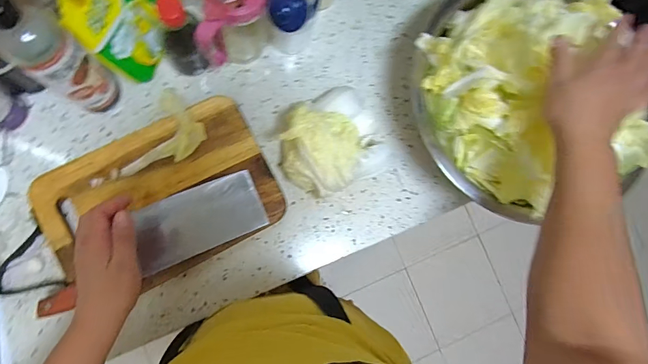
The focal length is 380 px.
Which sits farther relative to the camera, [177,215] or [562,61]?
[177,215]

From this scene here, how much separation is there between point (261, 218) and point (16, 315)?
0.34 m

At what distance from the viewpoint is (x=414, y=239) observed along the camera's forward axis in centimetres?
140.3

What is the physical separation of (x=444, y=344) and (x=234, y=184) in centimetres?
115.4

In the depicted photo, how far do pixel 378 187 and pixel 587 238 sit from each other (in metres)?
0.27

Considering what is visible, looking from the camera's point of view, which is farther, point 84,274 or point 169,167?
point 169,167

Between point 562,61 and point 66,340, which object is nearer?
point 66,340

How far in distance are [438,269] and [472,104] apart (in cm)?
105.4

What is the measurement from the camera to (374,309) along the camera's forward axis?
1.42 meters

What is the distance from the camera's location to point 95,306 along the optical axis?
1.095 ft

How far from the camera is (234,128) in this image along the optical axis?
536mm

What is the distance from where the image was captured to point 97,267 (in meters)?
0.34

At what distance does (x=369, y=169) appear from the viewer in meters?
0.58

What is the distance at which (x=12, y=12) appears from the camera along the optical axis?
0.32 m

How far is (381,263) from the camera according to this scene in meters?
1.40

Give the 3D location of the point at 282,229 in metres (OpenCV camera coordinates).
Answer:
(-0.061, 0.069, 0.555)

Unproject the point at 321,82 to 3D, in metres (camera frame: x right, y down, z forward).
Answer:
(-0.004, -0.153, 0.591)

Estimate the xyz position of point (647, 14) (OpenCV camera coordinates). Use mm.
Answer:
(685, -355, 853)

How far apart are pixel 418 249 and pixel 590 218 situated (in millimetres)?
1058

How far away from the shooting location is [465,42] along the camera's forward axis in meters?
0.51

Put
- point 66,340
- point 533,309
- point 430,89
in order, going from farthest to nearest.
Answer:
point 430,89, point 533,309, point 66,340

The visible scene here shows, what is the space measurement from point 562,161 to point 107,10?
1.763ft

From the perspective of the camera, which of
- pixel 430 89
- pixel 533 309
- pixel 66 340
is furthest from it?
pixel 430 89
